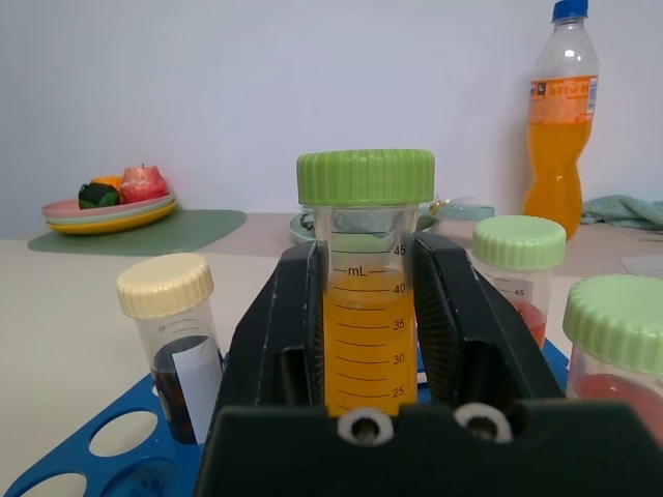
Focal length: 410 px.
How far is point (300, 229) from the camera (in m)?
0.520
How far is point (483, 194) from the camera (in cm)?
55.6
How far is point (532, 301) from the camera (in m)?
0.163
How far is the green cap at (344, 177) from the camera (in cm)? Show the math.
Real size ≈ 3.3 cm
Edges: (297, 179), (433, 175)
Size in the image = √((433 - 297)² + (179 - 175)²) = 136 px
Distance = focal length · real size / size in the image = 410 · 3.3 / 136 = 9.9 cm
